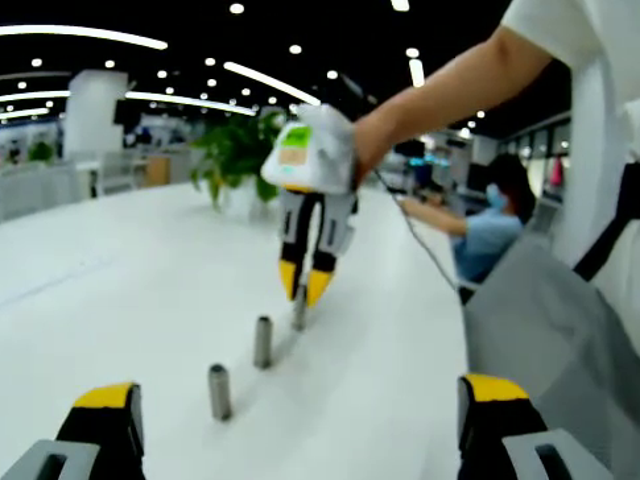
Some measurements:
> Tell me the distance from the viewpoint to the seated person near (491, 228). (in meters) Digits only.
0.905
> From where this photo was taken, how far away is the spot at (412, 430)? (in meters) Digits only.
0.196
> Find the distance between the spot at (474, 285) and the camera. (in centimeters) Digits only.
98.3
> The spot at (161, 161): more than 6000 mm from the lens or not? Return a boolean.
false
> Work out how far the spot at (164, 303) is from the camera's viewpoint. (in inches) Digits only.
12.6
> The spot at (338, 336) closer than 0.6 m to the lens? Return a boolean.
true
